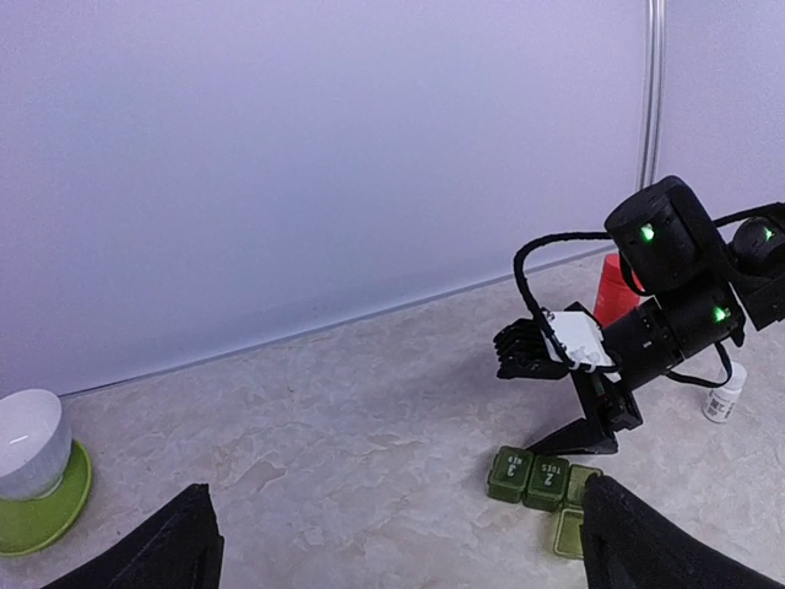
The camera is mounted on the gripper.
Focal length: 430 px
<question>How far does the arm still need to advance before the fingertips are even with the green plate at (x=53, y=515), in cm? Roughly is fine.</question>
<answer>9 cm.</answer>
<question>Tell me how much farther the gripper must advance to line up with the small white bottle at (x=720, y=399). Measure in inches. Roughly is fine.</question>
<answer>8 in.</answer>
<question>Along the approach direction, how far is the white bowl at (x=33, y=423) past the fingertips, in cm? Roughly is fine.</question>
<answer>16 cm.</answer>
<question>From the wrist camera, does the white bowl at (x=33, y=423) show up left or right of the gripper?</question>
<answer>Left.</answer>
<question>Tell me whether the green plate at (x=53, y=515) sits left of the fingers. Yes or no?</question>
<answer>Yes.</answer>
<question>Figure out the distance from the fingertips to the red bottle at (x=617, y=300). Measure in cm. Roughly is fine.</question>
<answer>43 cm.</answer>
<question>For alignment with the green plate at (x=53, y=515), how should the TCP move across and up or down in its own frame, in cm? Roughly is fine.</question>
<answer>29 cm to the left, 20 cm down.</answer>
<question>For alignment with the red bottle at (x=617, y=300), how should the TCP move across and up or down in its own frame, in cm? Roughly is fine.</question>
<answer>25 cm to the right, 11 cm down.</answer>
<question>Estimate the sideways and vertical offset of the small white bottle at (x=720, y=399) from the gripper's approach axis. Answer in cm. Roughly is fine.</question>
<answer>32 cm to the right, 15 cm down.</answer>
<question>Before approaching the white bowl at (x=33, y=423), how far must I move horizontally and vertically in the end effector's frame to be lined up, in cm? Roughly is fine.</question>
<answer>35 cm to the left, 16 cm down.</answer>
